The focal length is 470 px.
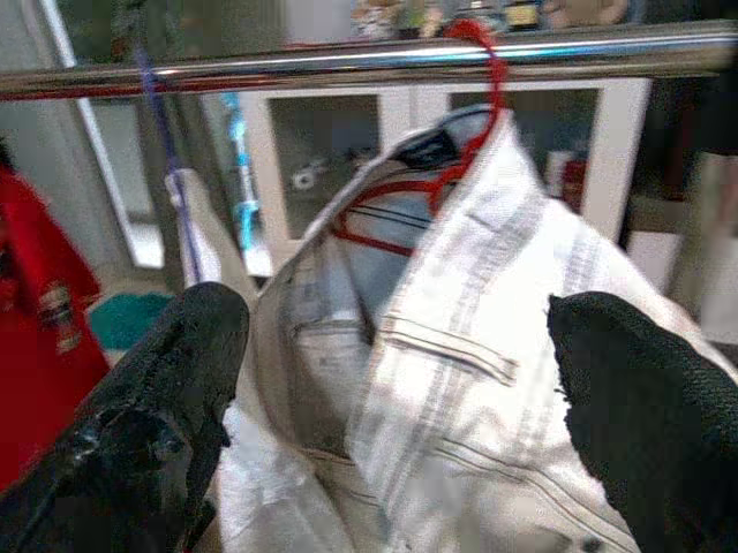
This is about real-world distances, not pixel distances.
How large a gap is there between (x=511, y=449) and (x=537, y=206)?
0.104 m

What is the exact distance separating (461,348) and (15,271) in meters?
0.563

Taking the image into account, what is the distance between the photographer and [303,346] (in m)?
0.370

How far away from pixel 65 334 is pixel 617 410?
0.657 m

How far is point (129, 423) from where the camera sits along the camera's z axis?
59 millimetres

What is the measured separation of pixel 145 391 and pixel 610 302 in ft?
0.263

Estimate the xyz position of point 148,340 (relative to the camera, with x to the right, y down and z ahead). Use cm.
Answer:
(-3.5, 1.1, 7.3)

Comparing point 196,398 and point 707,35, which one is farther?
point 707,35

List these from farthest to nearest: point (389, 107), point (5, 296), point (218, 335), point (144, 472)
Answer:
point (389, 107) > point (5, 296) > point (218, 335) > point (144, 472)

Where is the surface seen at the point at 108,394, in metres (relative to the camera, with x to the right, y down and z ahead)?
(-0.035, 0.017, 0.062)

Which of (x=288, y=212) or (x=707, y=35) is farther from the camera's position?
(x=288, y=212)

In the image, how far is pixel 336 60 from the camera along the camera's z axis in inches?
9.01

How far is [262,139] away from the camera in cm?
92.0

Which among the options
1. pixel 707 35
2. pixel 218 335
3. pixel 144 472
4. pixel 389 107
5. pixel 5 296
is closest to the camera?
pixel 144 472

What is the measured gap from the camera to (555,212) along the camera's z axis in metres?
0.201

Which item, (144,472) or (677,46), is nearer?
(144,472)

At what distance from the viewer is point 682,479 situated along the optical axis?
0.064 metres

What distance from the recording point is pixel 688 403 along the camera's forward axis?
0.063 metres

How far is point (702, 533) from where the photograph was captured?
0.060 meters

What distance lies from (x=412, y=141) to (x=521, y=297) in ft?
0.358

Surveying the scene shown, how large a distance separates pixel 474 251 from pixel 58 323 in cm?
56.9

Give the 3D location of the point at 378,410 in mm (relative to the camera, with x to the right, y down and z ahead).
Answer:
(5, 60, 201)

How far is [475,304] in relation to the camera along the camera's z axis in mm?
198
